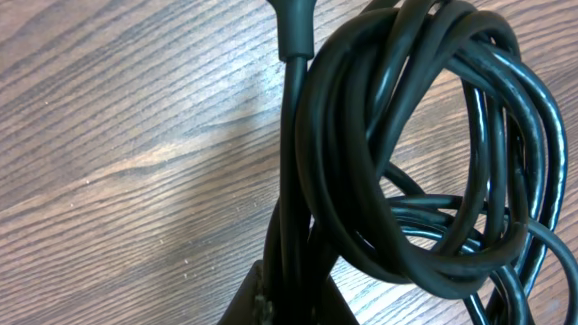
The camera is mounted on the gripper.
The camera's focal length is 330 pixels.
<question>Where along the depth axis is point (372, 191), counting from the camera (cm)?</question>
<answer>That's 6.2 cm.</answer>
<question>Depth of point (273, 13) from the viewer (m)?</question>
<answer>Roughly 0.232 m.</answer>
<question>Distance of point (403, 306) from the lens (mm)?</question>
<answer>Its depth is about 260 mm.</answer>
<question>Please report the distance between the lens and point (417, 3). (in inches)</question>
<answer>The camera is 2.9 in from point (417, 3).</answer>
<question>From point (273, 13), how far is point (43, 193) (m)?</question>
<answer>It's about 0.203 m.</answer>
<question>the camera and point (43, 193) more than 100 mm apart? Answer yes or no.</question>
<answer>Yes.</answer>
